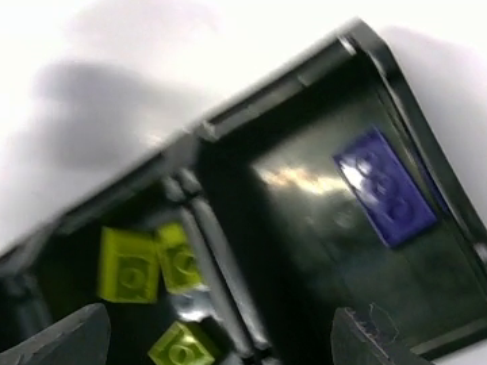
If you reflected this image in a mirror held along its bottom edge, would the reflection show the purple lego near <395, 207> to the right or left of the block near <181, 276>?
right
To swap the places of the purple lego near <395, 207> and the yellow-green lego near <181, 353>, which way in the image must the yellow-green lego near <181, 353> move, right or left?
right
